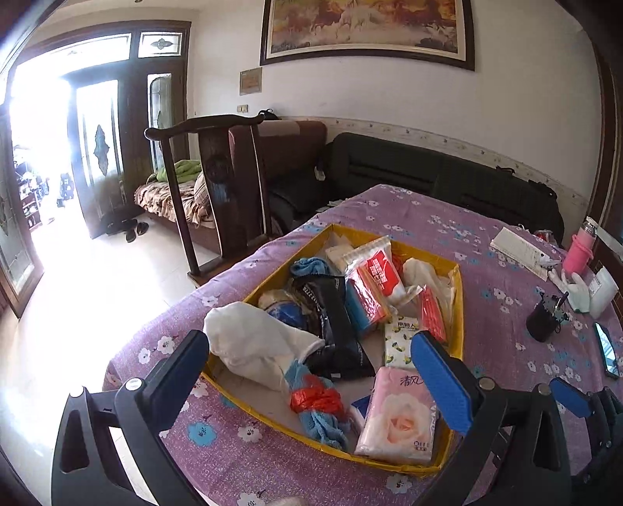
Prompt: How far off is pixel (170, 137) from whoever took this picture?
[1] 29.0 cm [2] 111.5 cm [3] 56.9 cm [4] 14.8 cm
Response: 3

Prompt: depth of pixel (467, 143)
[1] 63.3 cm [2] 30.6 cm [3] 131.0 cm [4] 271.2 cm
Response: 3

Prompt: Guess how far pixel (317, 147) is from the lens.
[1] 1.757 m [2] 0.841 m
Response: 1

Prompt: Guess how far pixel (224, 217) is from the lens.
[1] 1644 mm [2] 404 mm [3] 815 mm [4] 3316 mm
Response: 3

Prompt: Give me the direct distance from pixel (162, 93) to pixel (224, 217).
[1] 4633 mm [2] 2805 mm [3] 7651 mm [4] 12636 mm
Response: 2

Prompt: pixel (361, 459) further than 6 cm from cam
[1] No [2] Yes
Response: 2

